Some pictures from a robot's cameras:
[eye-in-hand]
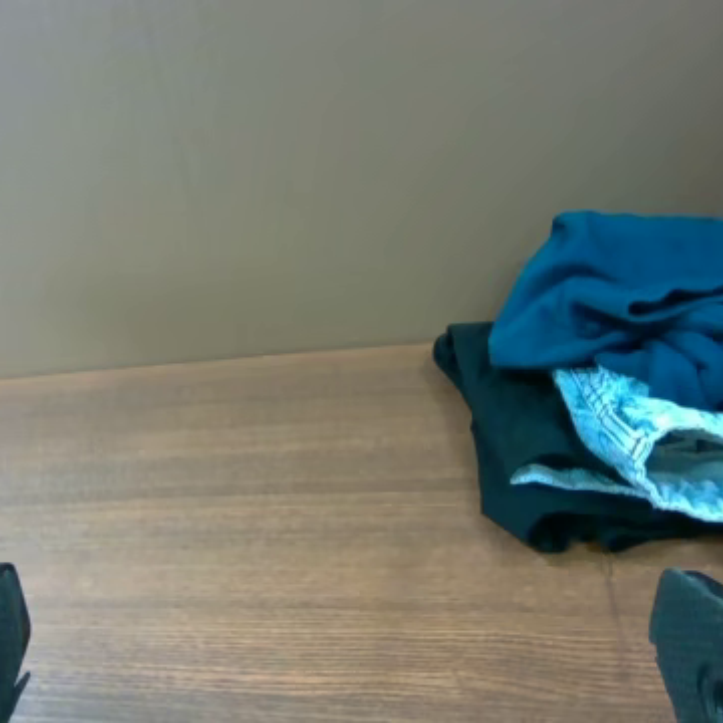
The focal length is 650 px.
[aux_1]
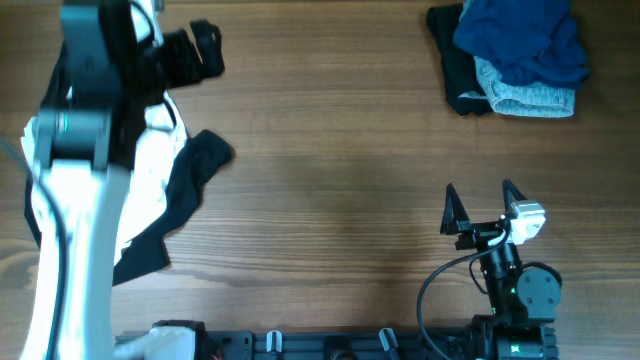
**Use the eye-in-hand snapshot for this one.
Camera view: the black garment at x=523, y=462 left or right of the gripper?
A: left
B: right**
B

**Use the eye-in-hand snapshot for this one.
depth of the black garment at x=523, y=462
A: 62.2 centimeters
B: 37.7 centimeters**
B

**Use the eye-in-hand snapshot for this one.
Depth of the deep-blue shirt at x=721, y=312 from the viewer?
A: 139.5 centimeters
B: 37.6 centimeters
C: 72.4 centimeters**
B

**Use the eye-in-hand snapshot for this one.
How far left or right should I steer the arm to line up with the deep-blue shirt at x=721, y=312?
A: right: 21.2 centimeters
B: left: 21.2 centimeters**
A

